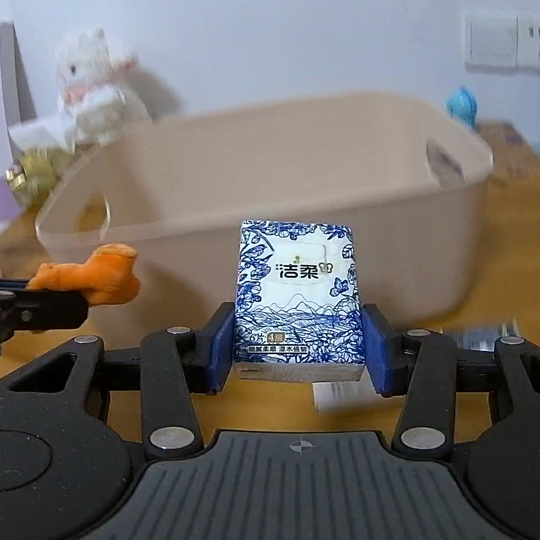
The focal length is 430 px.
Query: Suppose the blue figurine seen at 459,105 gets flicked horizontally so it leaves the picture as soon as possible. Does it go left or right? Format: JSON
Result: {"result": "right"}
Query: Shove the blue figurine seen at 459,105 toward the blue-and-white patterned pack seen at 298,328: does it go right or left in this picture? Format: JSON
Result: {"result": "left"}
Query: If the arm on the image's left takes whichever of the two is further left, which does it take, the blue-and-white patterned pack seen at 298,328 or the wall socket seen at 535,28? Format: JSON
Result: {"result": "the blue-and-white patterned pack"}
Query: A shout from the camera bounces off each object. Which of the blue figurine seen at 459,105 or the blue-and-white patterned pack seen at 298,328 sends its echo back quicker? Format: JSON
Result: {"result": "the blue-and-white patterned pack"}
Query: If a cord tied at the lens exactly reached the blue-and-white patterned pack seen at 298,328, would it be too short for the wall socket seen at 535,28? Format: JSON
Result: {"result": "yes"}
